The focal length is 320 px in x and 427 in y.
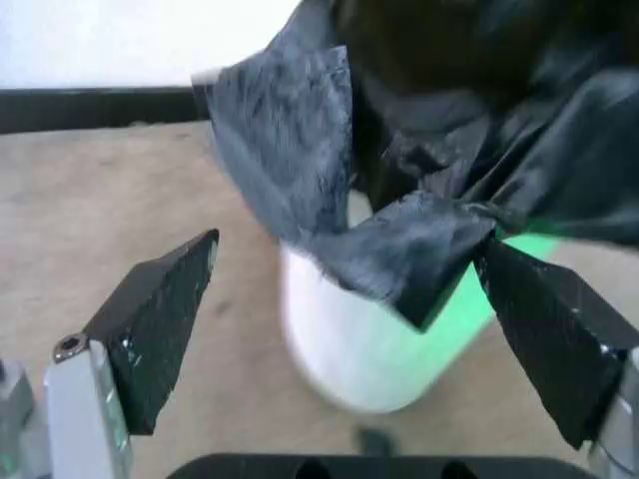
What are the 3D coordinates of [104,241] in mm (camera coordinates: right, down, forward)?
(-283, 1, 424)

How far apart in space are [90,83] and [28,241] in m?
0.19

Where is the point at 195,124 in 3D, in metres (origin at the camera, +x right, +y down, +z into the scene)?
(-0.223, -0.158, 0.582)

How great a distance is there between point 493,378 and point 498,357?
3.0 centimetres

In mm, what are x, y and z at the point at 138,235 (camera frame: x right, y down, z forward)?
(-247, -6, 441)

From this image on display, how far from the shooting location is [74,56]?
0.45m

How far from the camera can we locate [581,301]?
8.4cm

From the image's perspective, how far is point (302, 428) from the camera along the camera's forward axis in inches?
13.94

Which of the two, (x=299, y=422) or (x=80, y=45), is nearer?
(x=299, y=422)

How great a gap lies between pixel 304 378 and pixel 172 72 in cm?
40.3

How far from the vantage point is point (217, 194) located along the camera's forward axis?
20.12 inches

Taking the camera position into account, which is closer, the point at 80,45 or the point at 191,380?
the point at 191,380

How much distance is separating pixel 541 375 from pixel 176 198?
0.49 m

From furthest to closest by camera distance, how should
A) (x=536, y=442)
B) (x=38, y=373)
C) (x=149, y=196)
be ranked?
(x=149, y=196) → (x=536, y=442) → (x=38, y=373)

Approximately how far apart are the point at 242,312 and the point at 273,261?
0.08 meters

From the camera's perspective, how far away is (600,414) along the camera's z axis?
0.250 feet

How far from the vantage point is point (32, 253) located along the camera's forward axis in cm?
39.3

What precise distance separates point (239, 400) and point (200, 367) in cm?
5.4

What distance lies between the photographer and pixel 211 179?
52.3 centimetres

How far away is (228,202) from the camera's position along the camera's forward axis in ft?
1.66

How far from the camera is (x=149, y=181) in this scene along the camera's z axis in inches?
19.42

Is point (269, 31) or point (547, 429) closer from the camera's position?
point (547, 429)

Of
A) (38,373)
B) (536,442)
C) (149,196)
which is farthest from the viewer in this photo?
(149,196)
